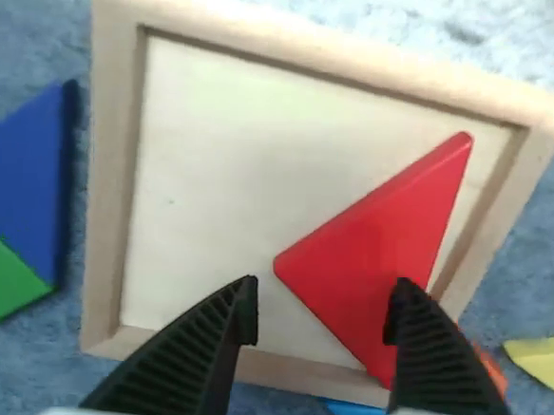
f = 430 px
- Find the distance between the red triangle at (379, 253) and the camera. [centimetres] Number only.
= 12.8
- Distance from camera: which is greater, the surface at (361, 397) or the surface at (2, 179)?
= surface at (361, 397)
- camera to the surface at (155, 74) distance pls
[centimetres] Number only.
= 11.4
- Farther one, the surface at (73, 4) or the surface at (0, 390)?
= surface at (0, 390)
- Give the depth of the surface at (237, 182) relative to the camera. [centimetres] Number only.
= 12.7
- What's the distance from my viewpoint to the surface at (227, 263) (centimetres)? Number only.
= 14.0
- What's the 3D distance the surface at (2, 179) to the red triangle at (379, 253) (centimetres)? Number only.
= 11.0
